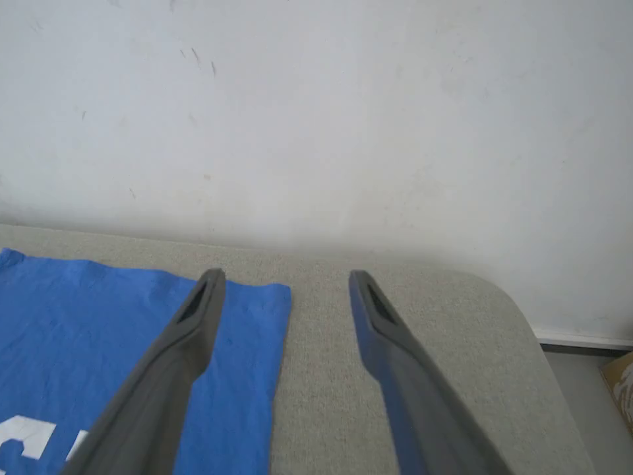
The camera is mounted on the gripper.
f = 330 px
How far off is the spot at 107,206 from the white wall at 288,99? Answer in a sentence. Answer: Measured point to point, the white wall at 288,99 and the spot at 107,206 are 35.2 cm apart.
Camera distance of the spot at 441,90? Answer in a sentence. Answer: The distance from the camera to the spot at 441,90 is 38.8 cm.
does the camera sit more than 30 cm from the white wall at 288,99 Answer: Yes.
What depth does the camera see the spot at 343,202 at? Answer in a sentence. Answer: Relative to the camera, the spot at 343,202 sits at a depth of 49.6 cm.
